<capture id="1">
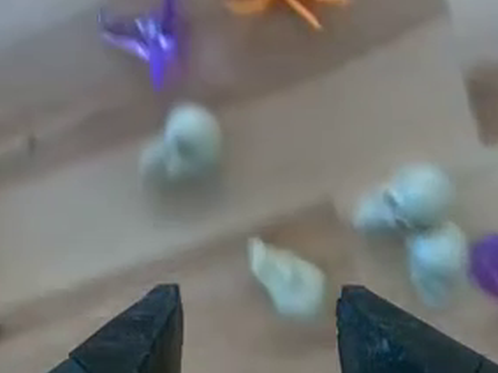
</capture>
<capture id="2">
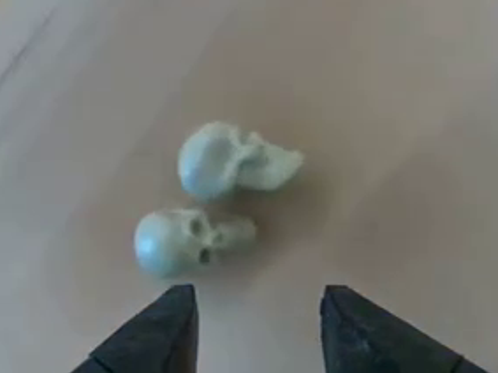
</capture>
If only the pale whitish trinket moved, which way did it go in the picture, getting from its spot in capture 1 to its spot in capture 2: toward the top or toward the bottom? Toward the top
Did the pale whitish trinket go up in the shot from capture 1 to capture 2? Yes
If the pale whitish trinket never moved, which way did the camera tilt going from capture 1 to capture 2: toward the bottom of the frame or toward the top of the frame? Toward the bottom of the frame
